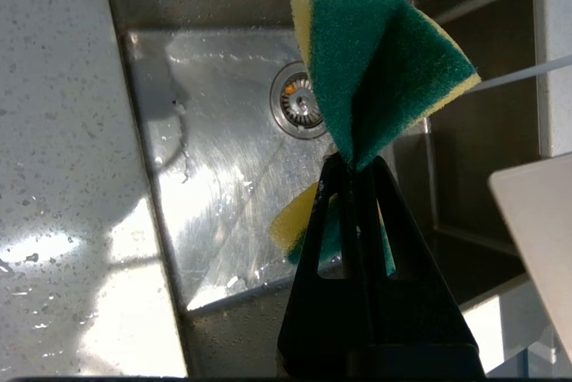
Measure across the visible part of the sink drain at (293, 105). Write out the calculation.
True size: about 10.2 cm
Edges: (282, 68), (304, 138)
Apparent size = sqrt((304 - 282)^2 + (138 - 68)^2) = 73 px
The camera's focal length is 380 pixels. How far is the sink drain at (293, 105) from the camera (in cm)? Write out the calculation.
Distance = focal length * true size / apparent size = 380 * 10.2 / 73 = 53.1 cm
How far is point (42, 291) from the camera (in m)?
0.243
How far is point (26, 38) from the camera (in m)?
0.230
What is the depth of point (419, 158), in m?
0.646
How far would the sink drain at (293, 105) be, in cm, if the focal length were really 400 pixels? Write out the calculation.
Distance = focal length * true size / apparent size = 400 * 10.2 / 73 = 55.9 cm
